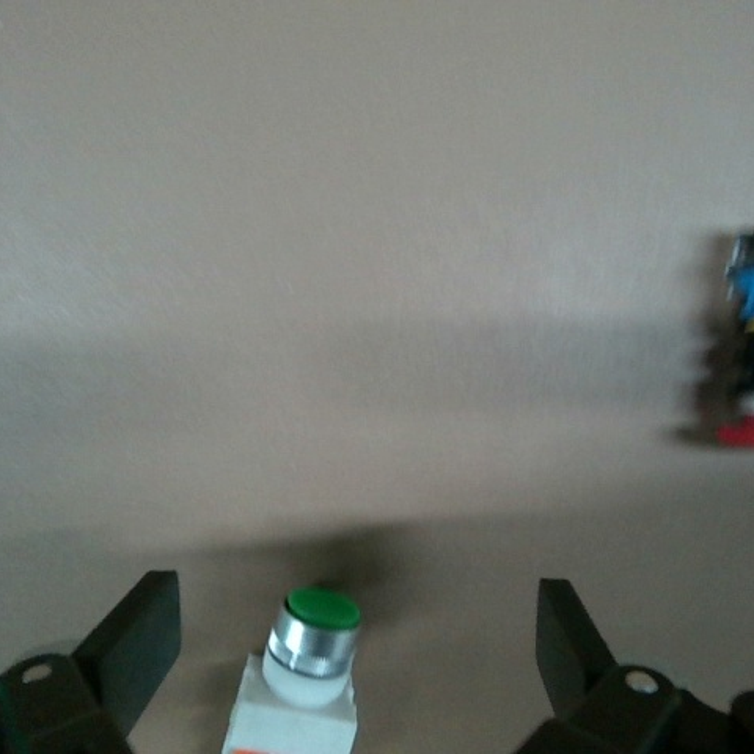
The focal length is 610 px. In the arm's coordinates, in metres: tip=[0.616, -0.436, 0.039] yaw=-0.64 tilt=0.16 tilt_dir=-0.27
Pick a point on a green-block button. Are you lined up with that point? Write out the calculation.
Green-block button: at (321, 608)
Spot straight below the gripper: (349, 563)
Error right in the image ≈ -0.010 m
Error up in the image ≈ -0.009 m
Image right, in the arm's axes = (cos(yaw), sin(yaw)) = (cos(-0.64), sin(-0.64)) = (0.802, -0.597)
Image up, in the arm's axes = (-sin(yaw), cos(yaw)) = (0.597, 0.802)
Move = error right × image right + error up × image up = -0.010 × (0.802, -0.597) + (-0.009) × (0.597, 0.802) = (-0.013, -0.001) m
Goal = tip + move = (0.616, -0.436) + (-0.013, -0.001) = (0.603, -0.437) m
Length of the move = √((-0.013)² + (-0.001)²) = 0.013 m
Lined up (within 0.02 m)? 0.013 < 0.02, so yes
